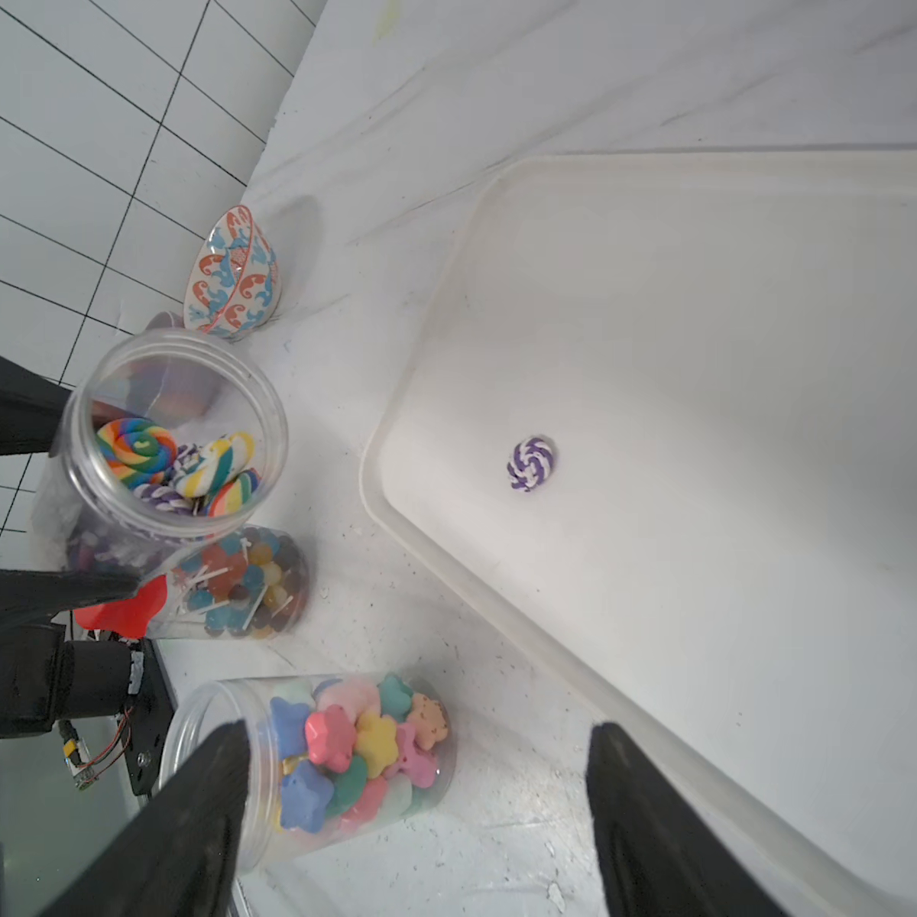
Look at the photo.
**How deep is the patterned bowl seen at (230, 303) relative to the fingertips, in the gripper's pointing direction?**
~387 mm.

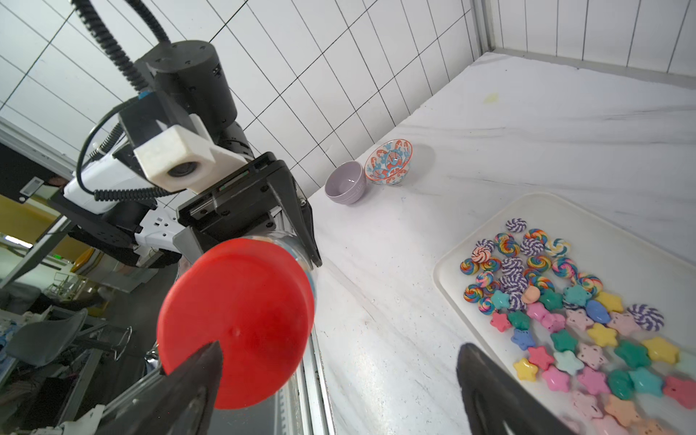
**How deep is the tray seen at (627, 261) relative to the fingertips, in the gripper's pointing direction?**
~182 mm.

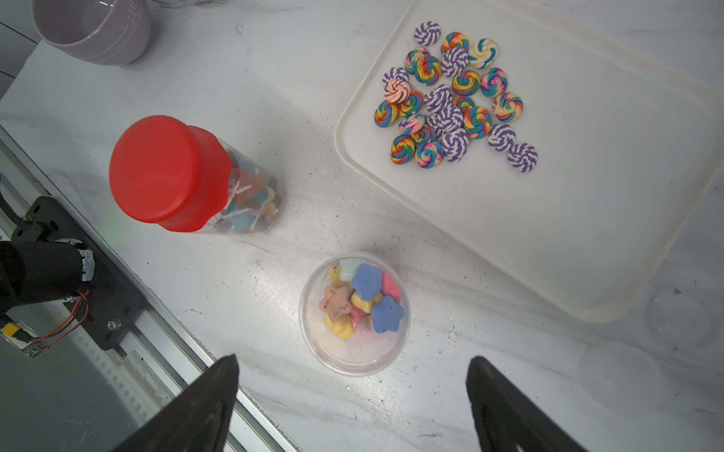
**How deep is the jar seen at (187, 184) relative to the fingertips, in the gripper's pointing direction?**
~87 mm.

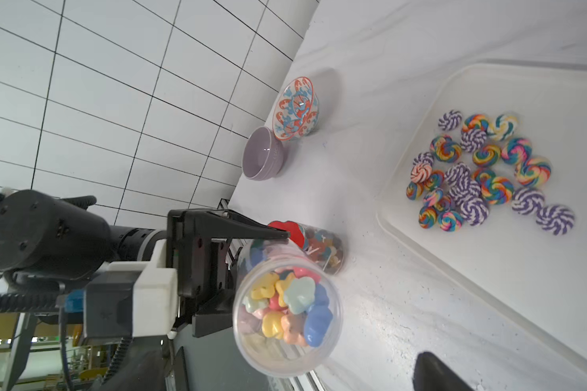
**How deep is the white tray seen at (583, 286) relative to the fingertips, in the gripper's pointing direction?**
~122 mm.

